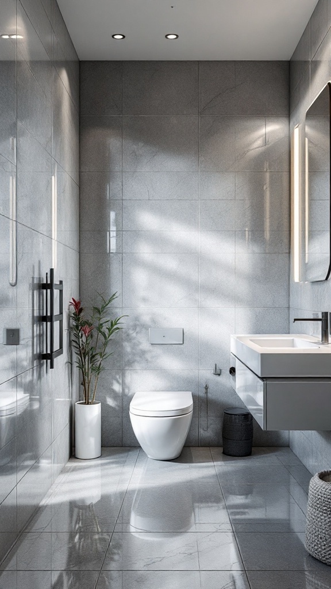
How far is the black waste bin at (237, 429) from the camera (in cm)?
355.5
